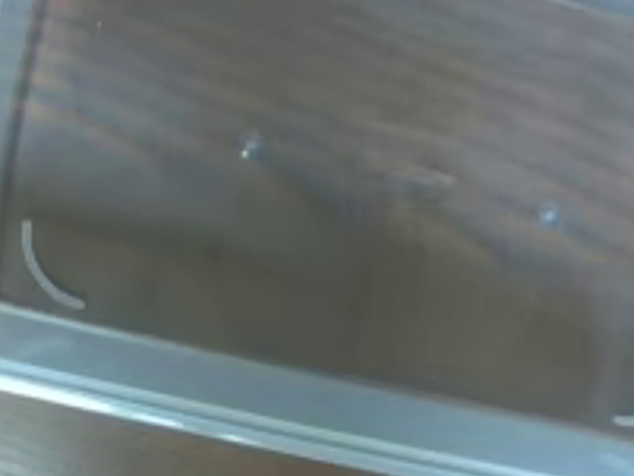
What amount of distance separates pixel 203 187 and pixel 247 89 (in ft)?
0.13

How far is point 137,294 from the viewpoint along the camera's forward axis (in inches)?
15.18

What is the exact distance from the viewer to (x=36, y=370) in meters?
0.29

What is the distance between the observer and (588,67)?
16.90 inches

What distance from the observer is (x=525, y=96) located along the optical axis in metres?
0.42

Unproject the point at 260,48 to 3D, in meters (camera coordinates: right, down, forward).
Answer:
(-0.023, -0.071, 0.396)

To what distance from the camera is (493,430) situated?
41.5cm

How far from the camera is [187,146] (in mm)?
390

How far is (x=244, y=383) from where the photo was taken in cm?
39.1

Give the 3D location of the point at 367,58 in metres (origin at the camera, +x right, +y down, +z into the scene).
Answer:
(0.017, -0.068, 0.407)

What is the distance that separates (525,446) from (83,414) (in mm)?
173

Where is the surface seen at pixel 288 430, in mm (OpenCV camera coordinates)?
(-9, 57, 305)

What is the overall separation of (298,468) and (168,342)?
0.07 metres

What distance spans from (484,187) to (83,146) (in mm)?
156

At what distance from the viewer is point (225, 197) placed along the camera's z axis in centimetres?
39.4

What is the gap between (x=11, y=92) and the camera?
36.8 centimetres
